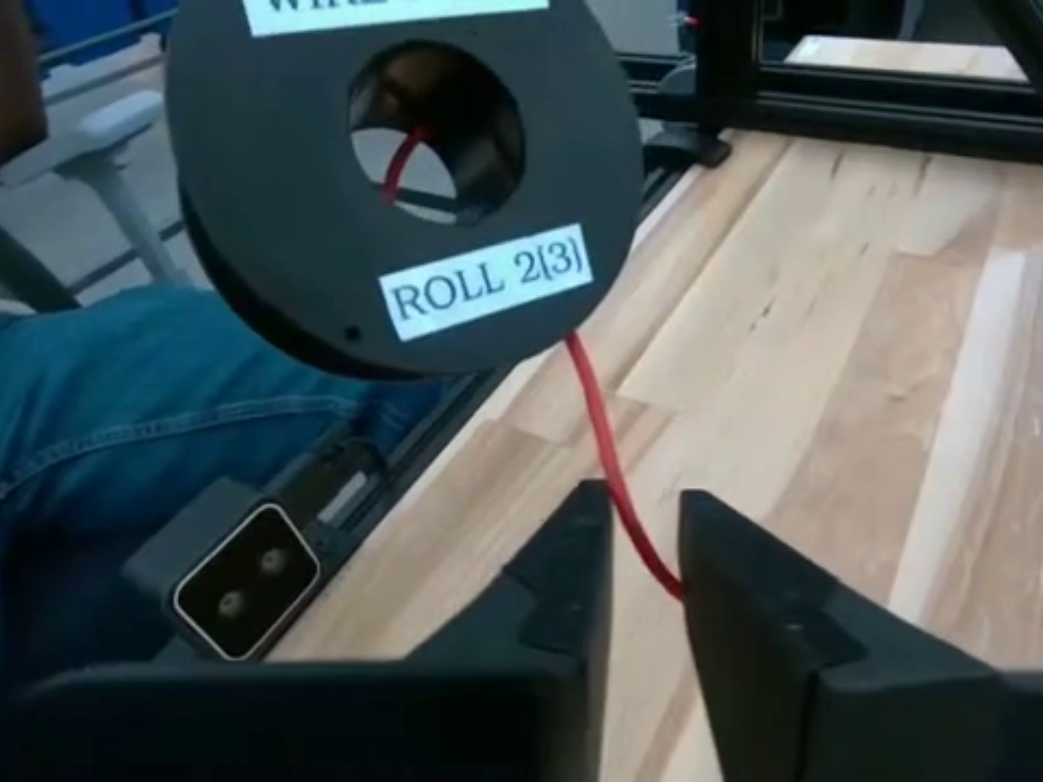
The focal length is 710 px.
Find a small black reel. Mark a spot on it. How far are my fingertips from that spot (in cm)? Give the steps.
Where the fingertips would meet: at (649, 514), depth ≈ 10.9 cm
Small black reel: at (387, 294), depth ≈ 9.9 cm
Forward = object depth - fingertip depth = 9.9 - 10.9 = -1.0 cm
Right of the fingertips ≈ -3.8 cm
Down from the fingertips ≈ -3.3 cm
Straight-line distance = √(forward² + right² + down²) = √((-1.0)² + (-3.8)² + (-3.3)²) = 5.1 cm
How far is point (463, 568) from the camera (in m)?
0.263
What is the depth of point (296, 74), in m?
0.091
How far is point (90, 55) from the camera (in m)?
2.647
